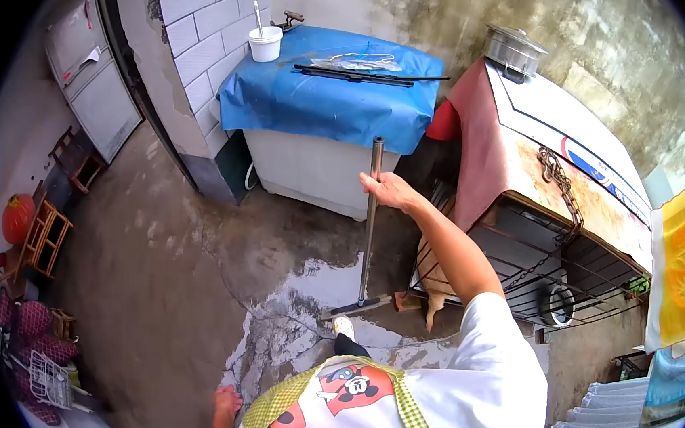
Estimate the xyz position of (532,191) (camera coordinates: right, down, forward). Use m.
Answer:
(0.428, -0.057, 0.440)

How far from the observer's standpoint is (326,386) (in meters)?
0.25

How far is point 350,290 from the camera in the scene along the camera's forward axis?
4.336ft

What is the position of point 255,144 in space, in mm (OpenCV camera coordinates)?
(-416, -333, 1104)

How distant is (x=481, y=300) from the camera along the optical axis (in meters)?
0.29

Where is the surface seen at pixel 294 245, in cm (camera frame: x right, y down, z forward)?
(-27.4, 17.7, 137.9)

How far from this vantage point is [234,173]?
1312mm

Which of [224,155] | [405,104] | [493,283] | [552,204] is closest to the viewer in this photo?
[493,283]

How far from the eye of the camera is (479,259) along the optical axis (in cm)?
34.0

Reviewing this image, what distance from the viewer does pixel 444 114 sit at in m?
1.14

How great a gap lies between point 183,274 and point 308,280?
0.74m

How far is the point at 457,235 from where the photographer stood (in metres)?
0.36

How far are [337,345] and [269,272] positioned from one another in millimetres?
551

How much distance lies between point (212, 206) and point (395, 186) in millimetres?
1370

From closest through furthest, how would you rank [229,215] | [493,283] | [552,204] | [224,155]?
1. [493,283]
2. [552,204]
3. [224,155]
4. [229,215]

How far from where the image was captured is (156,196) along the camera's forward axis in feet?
4.63

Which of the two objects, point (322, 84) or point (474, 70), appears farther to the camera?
point (474, 70)

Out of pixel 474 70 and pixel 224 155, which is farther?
pixel 224 155

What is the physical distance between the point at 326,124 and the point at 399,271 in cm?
88.0

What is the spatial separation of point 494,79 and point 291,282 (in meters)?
1.33

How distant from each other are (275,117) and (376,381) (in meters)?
0.86

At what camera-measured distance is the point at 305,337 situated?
1167 millimetres

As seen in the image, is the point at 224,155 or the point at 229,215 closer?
the point at 224,155
